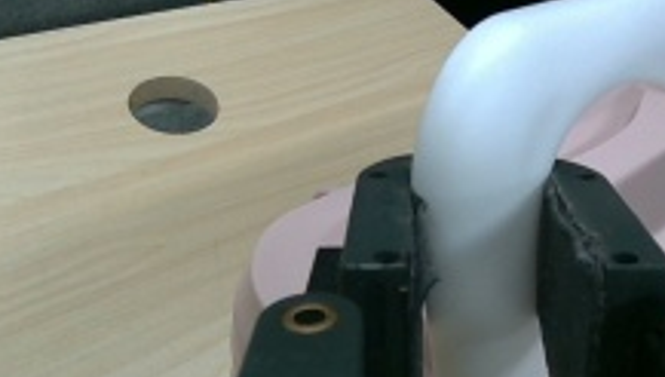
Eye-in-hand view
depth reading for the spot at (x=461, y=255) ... 89 mm
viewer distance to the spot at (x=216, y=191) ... 357 mm
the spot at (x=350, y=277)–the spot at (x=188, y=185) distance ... 292 mm
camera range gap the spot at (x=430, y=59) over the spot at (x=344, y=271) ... 409 mm
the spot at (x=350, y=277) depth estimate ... 74 mm
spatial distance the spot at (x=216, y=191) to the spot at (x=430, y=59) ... 206 mm
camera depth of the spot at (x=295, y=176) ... 377 mm
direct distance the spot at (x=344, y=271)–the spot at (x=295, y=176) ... 303 mm
